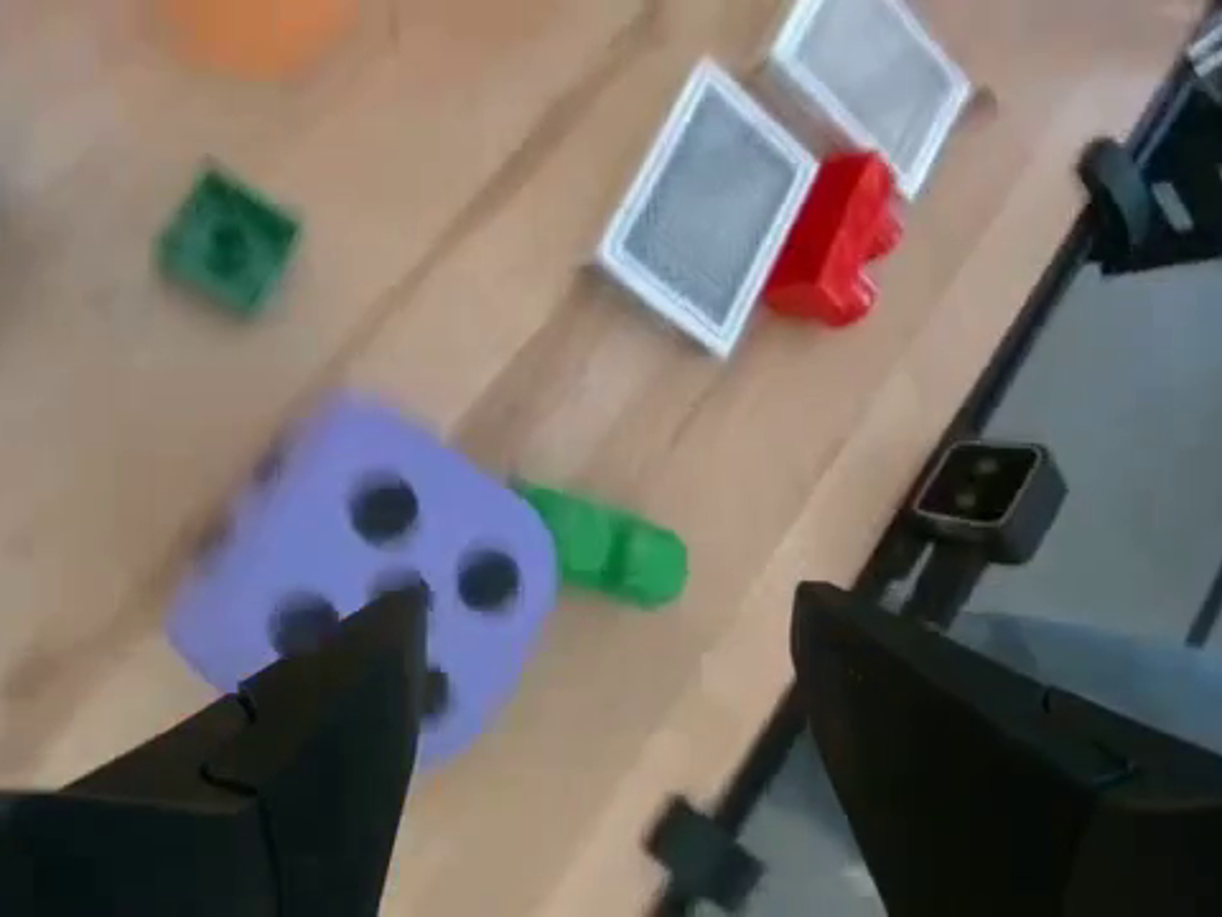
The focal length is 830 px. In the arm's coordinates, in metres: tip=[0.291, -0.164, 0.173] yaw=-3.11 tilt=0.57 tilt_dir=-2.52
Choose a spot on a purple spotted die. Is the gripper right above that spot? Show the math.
Purple spotted die: at (372, 518)
Where the gripper would land: (384, 533)
Error right in the image ≈ -0.002 m
Error up in the image ≈ 0.004 m
Image right, in the arm's axes = (cos(yaw), sin(yaw)) = (cos(-3.11), sin(-3.11)) = (-1.000, -0.032)
Image up, in the arm's axes = (-sin(yaw), cos(yaw)) = (0.032, -1.000)
Move = error right * image right + error up * image up = -0.002 * (-1.000, -0.032) + 0.004 * (0.032, -1.000) = (0.002, -0.004) m
Target = tip + move = (0.291, -0.164) + (0.002, -0.004) = (0.293, -0.168) m
Distance to move = sqrt(0.002^2 + (-0.004)^2) = 0.004 m
Lined up (within 0.02 m)? 0.004 < 0.02, so yes
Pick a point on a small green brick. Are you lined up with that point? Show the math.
Small green brick: at (225, 250)
Where the gripper would land: (384, 533)
Error right in the image ≈ -0.026 m
Error up in the image ≈ 0.076 m
Image right, in the arm's axes = (cos(yaw), sin(yaw)) = (cos(-3.11), sin(-3.11)) = (-1.000, -0.032)
Image up, in the arm's axes = (-sin(yaw), cos(yaw)) = (0.032, -1.000)
Move = error right * image right + error up * image up = -0.026 * (-1.000, -0.032) + 0.076 * (0.032, -1.000) = (0.028, -0.075) m
Target = tip + move = (0.291, -0.164) + (0.028, -0.075) = (0.319, -0.239) m
Distance to move = sqrt(0.028^2 + (-0.075)^2) = 0.080 m
Lined up (within 0.02 m)? 0.080 >= 0.02, so no
